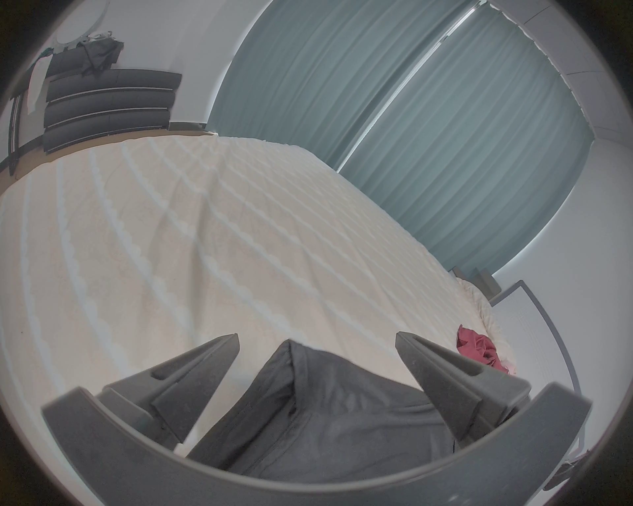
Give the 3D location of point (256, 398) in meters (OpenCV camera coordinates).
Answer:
(-0.055, 0.134, 0.122)

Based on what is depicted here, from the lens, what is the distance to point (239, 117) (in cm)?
136.0

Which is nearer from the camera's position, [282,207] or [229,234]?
[229,234]

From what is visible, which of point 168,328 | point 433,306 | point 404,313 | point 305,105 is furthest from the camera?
point 305,105

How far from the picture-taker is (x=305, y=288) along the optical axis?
0.849 ft

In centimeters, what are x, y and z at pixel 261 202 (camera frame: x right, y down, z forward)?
(-11.5, -10.7, 34.8)

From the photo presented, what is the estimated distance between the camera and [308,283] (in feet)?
0.88

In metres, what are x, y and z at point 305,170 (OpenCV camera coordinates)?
(-0.043, -0.354, 0.692)

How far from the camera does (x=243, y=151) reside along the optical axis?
488mm

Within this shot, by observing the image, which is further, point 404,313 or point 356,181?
point 356,181

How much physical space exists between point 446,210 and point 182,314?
164.7 cm

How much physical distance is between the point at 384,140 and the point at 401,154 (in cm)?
16.2

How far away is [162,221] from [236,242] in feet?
0.37

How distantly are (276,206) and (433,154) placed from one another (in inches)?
52.74

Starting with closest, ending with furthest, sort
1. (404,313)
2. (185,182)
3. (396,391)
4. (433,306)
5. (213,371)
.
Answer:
(213,371) → (396,391) → (185,182) → (404,313) → (433,306)

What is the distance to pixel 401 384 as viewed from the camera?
21.3 centimetres

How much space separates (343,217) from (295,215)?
0.21m

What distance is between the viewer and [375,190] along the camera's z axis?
131.9 centimetres

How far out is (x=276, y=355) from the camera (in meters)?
0.16

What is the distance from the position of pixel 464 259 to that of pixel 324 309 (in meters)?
1.75

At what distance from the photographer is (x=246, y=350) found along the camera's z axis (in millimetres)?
155

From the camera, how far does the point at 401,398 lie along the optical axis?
0.629 ft

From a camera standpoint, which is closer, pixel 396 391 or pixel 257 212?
pixel 396 391
